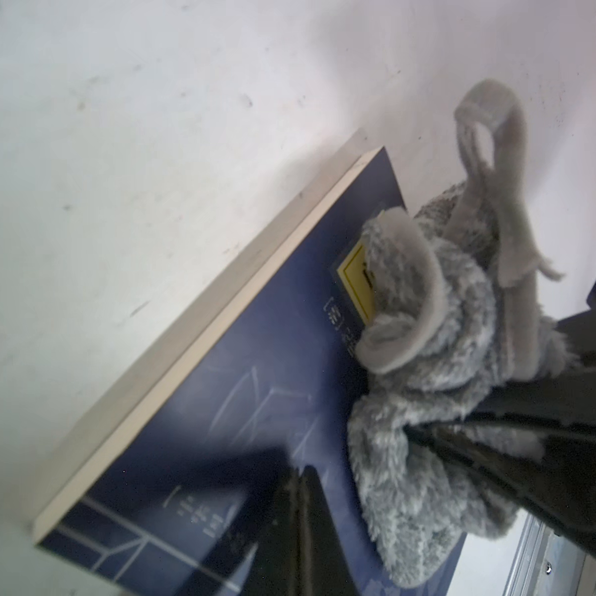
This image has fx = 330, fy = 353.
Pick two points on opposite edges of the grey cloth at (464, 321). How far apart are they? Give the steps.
Real span ≈ 15.2 cm
Edge pixels: (447, 555), (483, 81)
Apparent span = √((483 − 447)² + (555 − 81)²) = 475 px
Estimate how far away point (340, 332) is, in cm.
10.7
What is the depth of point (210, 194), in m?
0.082
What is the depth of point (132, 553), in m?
0.072
